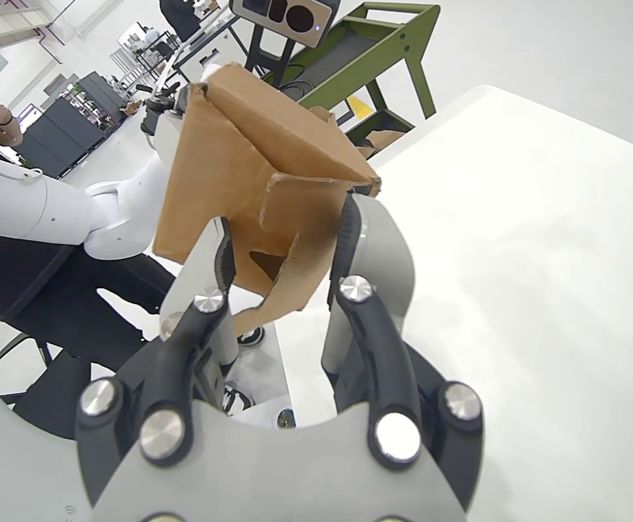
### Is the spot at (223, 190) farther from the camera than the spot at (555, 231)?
no

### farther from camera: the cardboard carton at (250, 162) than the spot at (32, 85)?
no

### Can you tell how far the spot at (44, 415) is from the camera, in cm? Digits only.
101.1

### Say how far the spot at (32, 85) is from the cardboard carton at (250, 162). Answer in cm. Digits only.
714.6

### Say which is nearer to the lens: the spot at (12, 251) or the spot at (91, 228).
spot at (91, 228)

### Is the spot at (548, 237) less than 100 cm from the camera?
yes

